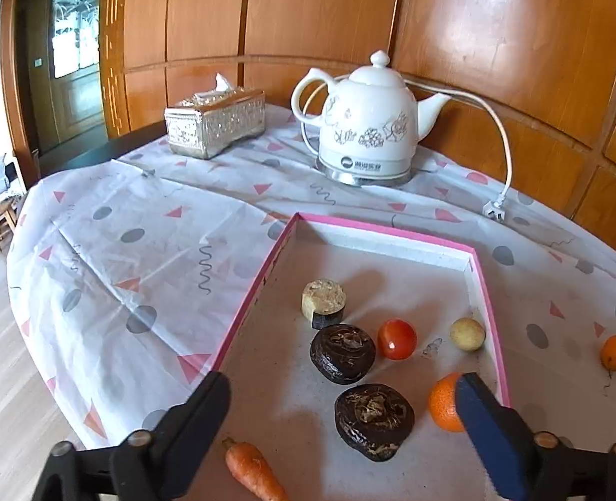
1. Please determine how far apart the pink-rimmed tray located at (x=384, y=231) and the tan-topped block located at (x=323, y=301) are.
4.4 in
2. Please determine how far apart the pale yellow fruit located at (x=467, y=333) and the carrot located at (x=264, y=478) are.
6.8 in
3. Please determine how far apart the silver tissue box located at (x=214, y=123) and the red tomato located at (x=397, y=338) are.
17.8 in
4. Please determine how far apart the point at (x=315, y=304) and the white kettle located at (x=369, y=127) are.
10.5 in
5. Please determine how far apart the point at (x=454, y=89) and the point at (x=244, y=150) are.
14.6 in
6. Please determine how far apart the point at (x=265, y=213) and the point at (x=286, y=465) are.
10.0 in
